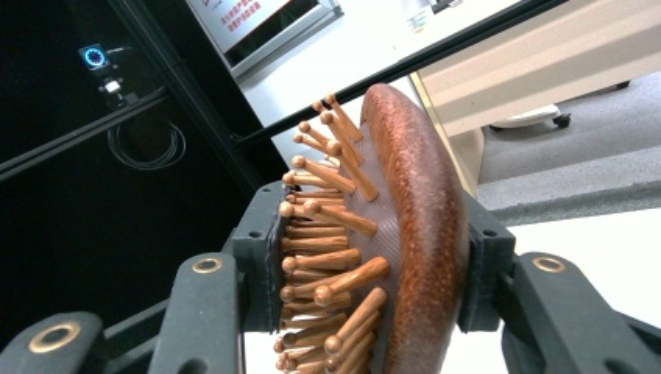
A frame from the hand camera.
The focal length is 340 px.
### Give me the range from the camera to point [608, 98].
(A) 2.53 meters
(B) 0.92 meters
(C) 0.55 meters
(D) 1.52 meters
D

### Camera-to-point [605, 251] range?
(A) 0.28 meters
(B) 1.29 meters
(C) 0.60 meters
A

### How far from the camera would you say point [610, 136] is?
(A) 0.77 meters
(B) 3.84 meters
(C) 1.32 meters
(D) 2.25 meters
C

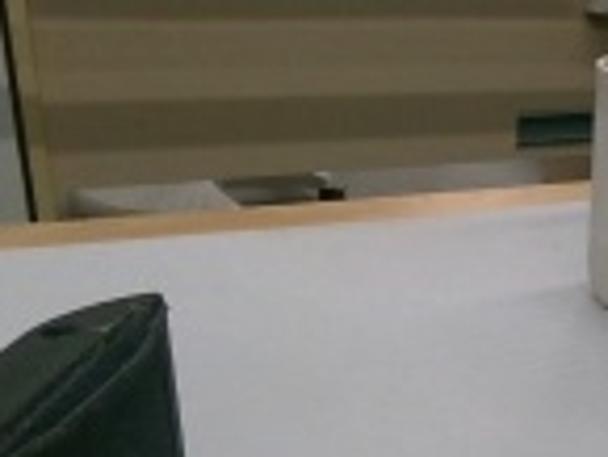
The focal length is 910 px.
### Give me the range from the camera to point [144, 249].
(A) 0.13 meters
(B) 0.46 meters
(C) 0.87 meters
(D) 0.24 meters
B

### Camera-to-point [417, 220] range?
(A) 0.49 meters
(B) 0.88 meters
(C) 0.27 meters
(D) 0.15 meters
A

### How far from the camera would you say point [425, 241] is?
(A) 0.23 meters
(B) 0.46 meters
B

